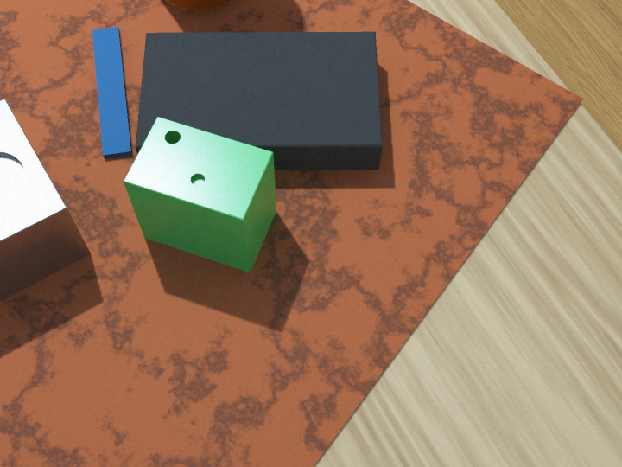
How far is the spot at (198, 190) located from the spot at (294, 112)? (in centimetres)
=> About 9 cm.
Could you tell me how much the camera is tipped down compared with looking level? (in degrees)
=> About 63 deg.
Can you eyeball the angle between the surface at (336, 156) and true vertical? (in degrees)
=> About 0 deg.
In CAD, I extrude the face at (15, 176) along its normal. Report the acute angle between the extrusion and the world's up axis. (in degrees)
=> About 0 deg.
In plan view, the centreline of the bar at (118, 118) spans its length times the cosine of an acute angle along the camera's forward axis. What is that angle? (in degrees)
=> About 12 deg.
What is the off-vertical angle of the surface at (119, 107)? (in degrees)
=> About 90 deg.
